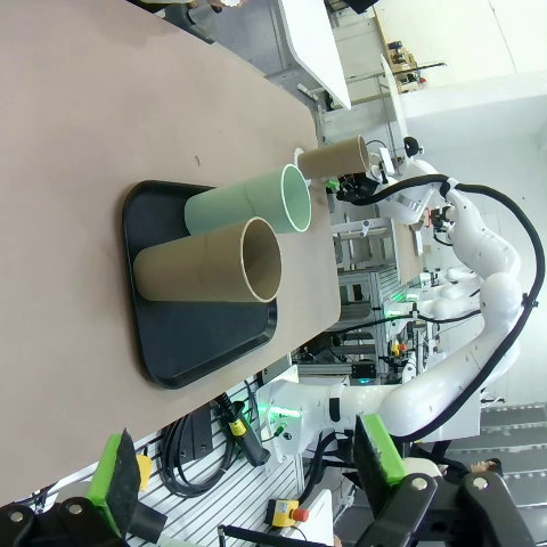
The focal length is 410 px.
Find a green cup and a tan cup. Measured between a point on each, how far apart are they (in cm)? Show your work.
Green cup: at (275, 196), depth ≈ 47.7 cm
Tan cup: at (229, 262), depth ≈ 38.7 cm
Offset in the image plane ≈ 9.6 cm
Depth offset = 47.7 - 38.7 = 9.0 cm
Total distance = √(offset in the image plane² + depth offset²) = √(9.6² + 9.0²) = 13.2 cm
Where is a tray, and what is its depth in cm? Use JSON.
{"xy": [186, 339], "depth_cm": 54.8}
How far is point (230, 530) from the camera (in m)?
0.67
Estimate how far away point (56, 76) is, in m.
0.40
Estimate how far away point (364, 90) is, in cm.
365.3
